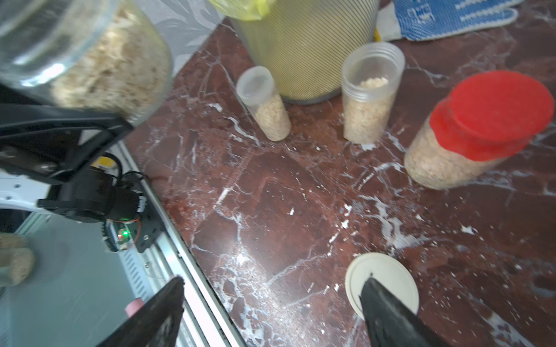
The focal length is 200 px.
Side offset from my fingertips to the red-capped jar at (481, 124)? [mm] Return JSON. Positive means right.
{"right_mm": 171}
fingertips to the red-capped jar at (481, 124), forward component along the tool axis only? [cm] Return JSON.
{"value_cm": 9.9}
